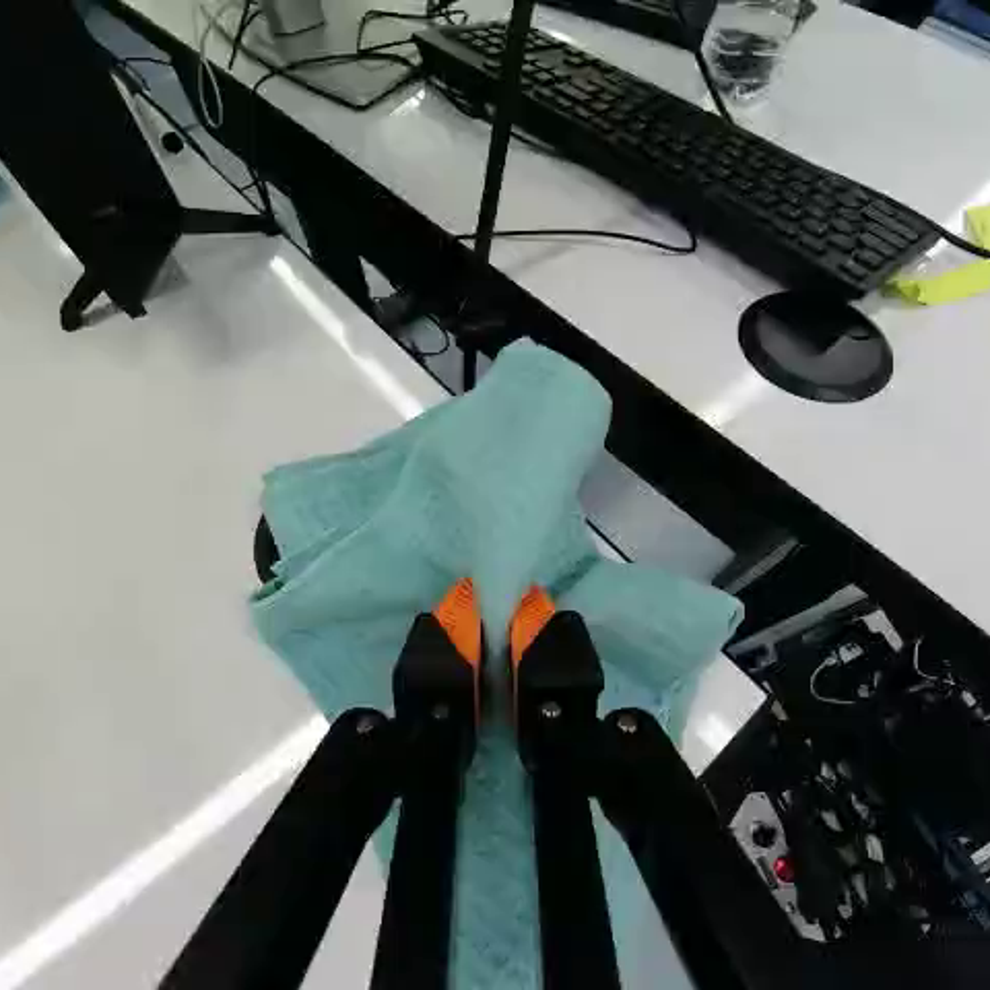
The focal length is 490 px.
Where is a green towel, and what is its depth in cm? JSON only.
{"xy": [524, 465], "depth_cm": 17.5}
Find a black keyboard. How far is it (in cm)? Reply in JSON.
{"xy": [679, 153], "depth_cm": 34.0}
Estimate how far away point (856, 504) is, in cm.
24.9
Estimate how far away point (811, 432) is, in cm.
26.9
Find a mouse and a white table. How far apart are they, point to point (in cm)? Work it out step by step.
Mouse: pixel (815, 347), depth ≈ 29.3 cm
White table: pixel (42, 516), depth ≈ 25.2 cm
Difference across the image ≈ 43.7 cm
Depth difference = 29.3 − 25.2 = 4.1 cm
Distance = √(difference across the image² + depth difference²) = √(43.7² + 4.1²) = 43.9 cm
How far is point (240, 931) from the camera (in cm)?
8.2
